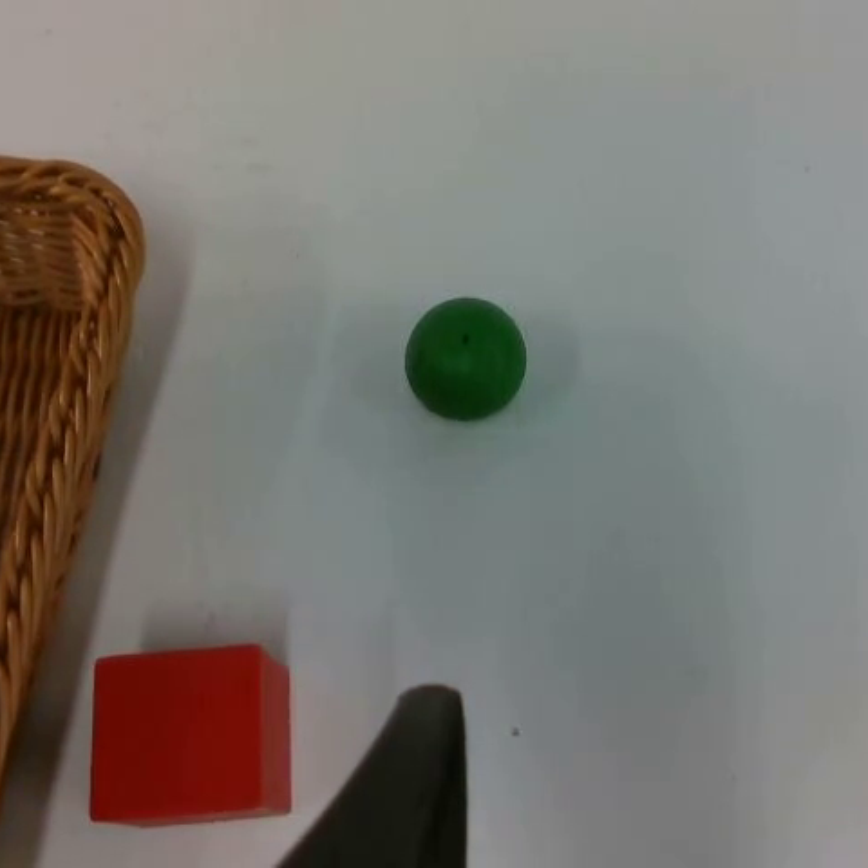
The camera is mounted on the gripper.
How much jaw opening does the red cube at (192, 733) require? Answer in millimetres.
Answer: around 63 millimetres
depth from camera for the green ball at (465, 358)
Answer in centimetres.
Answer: around 38.6 centimetres
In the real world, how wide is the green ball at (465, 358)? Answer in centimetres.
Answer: around 4.3 centimetres
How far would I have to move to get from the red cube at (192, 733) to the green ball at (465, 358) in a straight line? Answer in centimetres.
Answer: around 15.2 centimetres
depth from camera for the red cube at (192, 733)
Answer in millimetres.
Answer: around 325 millimetres
